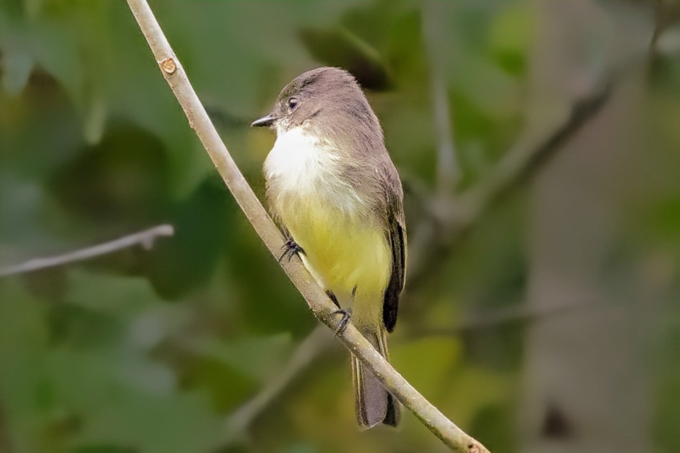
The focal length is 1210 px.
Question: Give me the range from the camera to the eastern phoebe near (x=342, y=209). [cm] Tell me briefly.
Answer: The depth is 46.6 cm.

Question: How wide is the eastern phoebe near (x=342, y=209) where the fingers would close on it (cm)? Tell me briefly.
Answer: That'd be about 5.0 cm.

